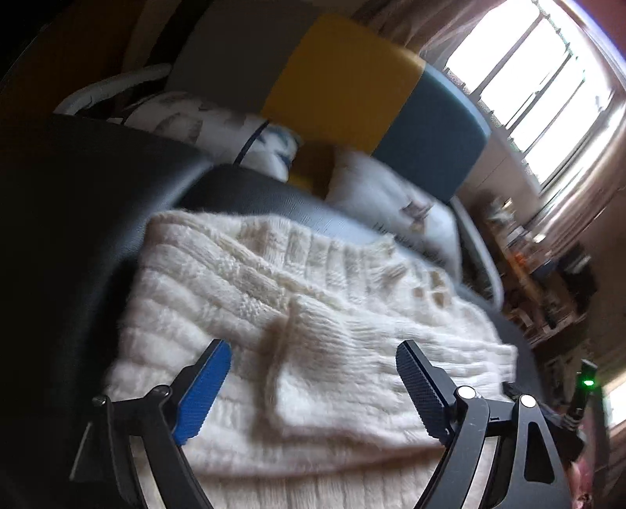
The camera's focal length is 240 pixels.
How far is the point at <470, 372> from where the picture was taken? -> 20.5 centimetres
Estimate the true distance between the point at <218, 232> and the point at <352, 265>. -> 12.0 centimetres
distance from camera to the point at <450, 371>? -> 19.0 centimetres
What's the depth of the point at <218, 232> in this frame? -> 14.1 centimetres
Tell me how far into the scene the point at <421, 247> sits, measured from the camera. -> 62.5 centimetres
In three-dimensional space, how far apart are the point at <470, 372> and the point at <421, 247>? -> 47.7 centimetres
From this vantage point, how far off is the point at <292, 258>? -> 17.9 centimetres
